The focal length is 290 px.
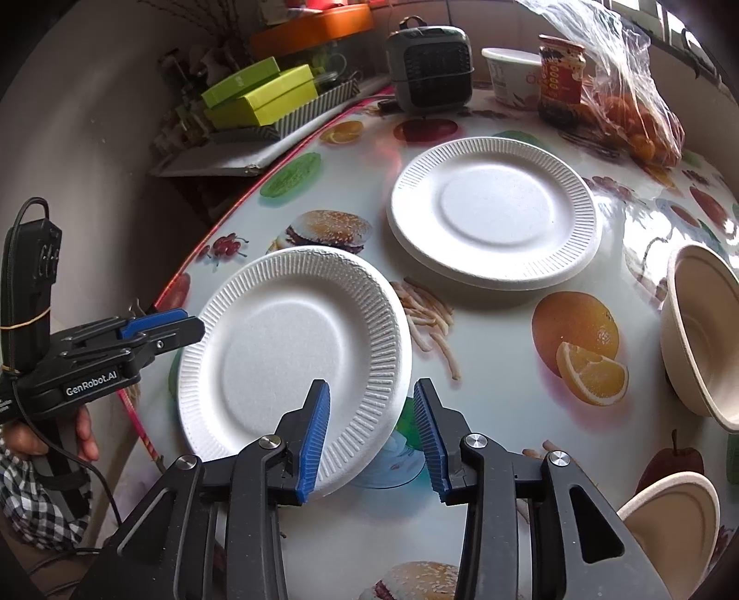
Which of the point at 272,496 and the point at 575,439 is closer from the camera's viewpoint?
the point at 272,496

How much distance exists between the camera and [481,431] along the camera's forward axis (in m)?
0.133

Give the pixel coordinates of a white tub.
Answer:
(511, 76)

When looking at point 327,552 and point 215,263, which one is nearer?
point 327,552

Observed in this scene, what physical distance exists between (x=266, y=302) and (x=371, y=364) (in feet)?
0.336

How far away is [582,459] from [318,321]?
0.618 feet

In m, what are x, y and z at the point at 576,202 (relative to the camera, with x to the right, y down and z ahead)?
(0.168, -0.089, 0.173)

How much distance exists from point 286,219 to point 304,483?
254 millimetres

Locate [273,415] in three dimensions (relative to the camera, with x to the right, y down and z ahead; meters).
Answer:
(-0.061, 0.066, 0.167)

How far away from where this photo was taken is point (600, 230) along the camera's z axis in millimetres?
153

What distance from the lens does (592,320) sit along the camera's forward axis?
0.142 meters

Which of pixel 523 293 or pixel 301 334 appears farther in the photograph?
pixel 301 334

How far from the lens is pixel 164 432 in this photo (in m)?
0.182

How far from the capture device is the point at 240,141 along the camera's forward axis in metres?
0.484

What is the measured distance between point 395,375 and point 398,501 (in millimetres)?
69

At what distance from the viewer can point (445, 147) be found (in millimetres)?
233

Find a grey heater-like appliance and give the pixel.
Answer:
(430, 69)

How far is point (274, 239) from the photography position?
0.256 metres

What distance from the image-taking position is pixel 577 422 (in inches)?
4.65
